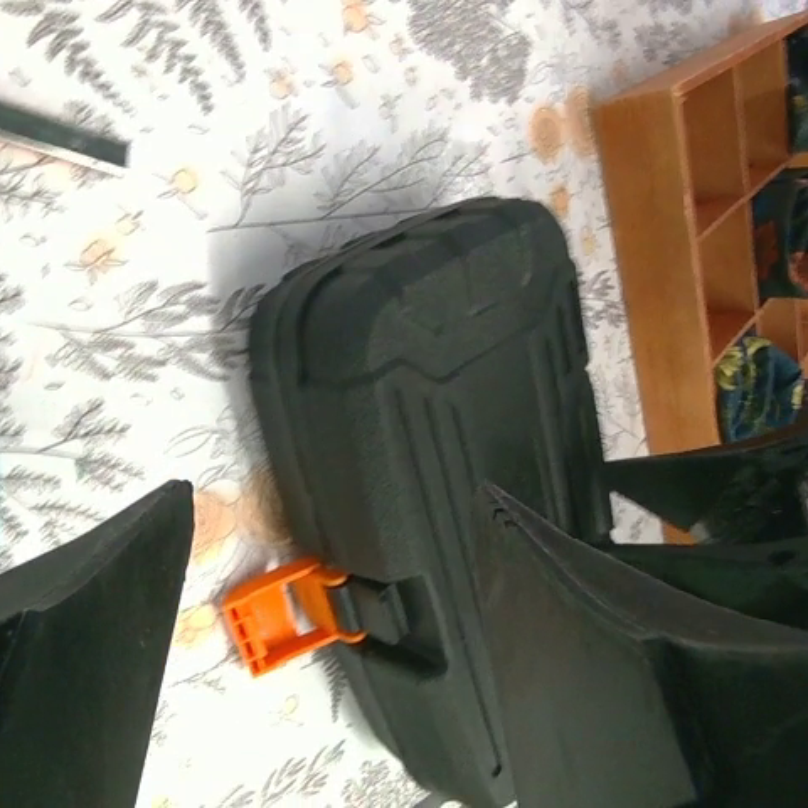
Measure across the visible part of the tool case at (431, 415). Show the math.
Actual size ≈ 23.0 cm
Edge pixels: (403, 761), (448, 207)
Size in pixels = sqrt((448 - 403)^2 + (761 - 207)^2) = 556 px
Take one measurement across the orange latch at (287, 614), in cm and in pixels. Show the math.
Actual size ≈ 4.0 cm
Edge pixels: (231, 634), (329, 601)
Size in pixels = sqrt((329 - 231)^2 + (634 - 601)^2) = 103 px
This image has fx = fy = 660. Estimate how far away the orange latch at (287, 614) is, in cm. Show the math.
Depth = focal length * actual size / size in pixels = 660 * 4.0 / 103 = 25.6 cm
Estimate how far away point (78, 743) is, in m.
0.085
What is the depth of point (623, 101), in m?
0.366
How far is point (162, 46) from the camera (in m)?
0.216
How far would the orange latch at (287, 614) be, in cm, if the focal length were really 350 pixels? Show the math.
Depth = focal length * actual size / size in pixels = 350 * 4.0 / 103 = 13.6 cm
